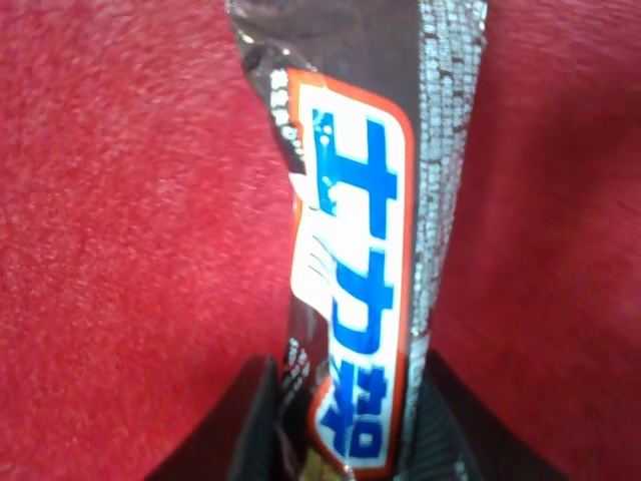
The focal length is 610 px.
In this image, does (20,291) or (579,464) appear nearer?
(20,291)

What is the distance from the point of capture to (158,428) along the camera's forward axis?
18.1cm

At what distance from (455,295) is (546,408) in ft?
0.159

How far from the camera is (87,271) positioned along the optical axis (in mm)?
162

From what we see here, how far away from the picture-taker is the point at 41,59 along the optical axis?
0.141 metres

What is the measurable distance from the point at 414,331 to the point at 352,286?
0.012 metres

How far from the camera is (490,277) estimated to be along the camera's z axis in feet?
0.548

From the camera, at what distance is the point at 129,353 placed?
0.172 metres

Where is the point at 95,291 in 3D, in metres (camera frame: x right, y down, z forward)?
(-0.060, 0.014, 0.164)

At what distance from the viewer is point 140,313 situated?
167 millimetres

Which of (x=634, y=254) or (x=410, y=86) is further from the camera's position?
(x=634, y=254)

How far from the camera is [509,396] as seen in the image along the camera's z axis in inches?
7.14

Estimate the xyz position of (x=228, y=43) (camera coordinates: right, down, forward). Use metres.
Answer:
(-0.021, -0.045, 0.142)

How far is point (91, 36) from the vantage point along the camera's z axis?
0.139 m

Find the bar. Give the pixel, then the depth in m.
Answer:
(360,251), 0.085 m

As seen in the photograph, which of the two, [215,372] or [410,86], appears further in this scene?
[215,372]

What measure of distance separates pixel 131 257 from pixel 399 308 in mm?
96

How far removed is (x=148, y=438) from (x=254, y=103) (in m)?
0.104
